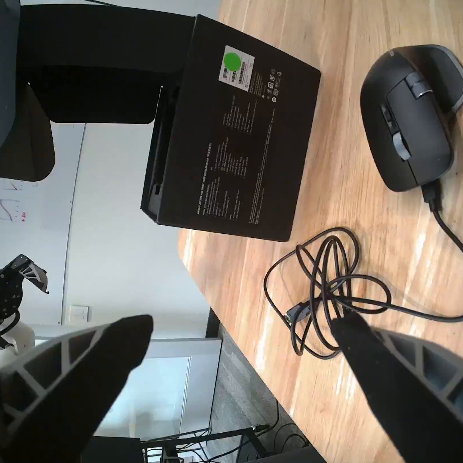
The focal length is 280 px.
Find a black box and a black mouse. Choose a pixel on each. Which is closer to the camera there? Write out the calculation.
Black box: pixel (232, 130), depth: about 27.6 cm
Black mouse: pixel (417, 85), depth: about 15.4 cm
Depths: 15.4 < 27.6
Closer to the camera: black mouse
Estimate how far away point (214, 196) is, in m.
0.280
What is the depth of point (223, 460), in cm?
186.8
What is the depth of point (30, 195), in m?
1.689
